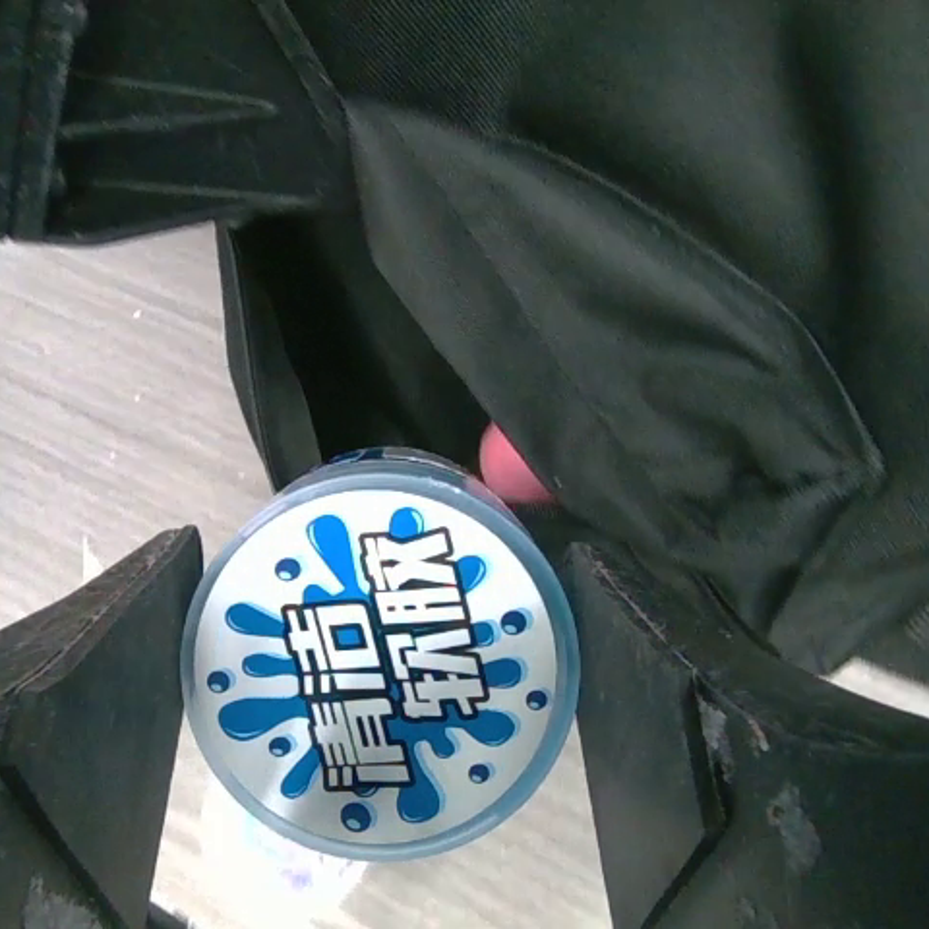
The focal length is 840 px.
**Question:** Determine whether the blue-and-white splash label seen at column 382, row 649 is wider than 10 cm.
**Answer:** No

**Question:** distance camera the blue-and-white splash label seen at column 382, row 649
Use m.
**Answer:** 0.127 m

